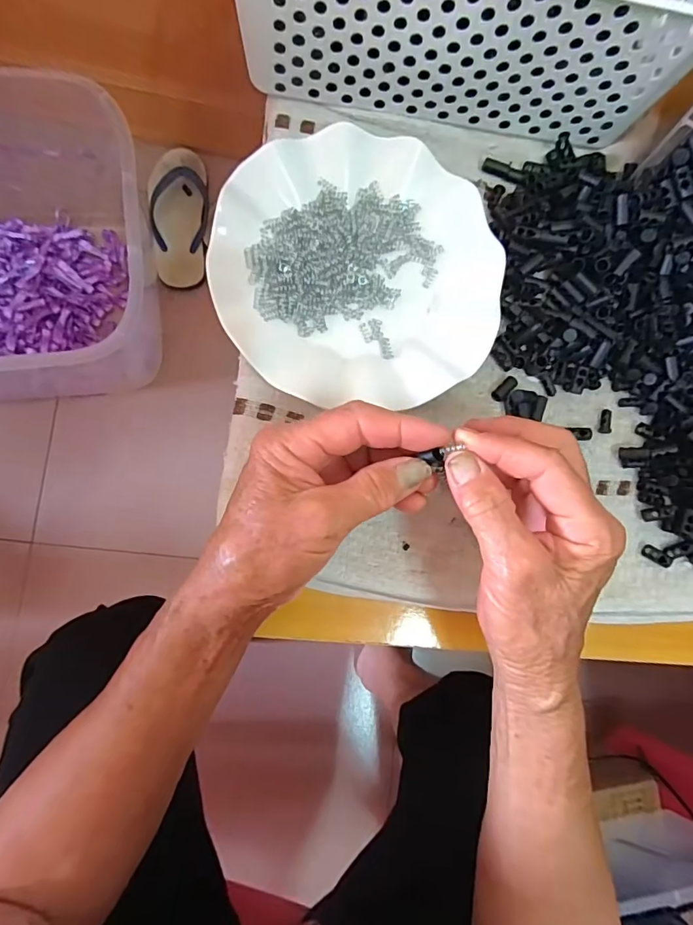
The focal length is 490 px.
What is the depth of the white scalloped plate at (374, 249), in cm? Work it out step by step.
Endpoints: (206, 266), (505, 266)
True size ≈ 19.2 cm
Size in the image = 505 - 206 = 299 px
Depth = focal length × true size / size in the image = 490 × 19.2 / 299 = 31.5 cm
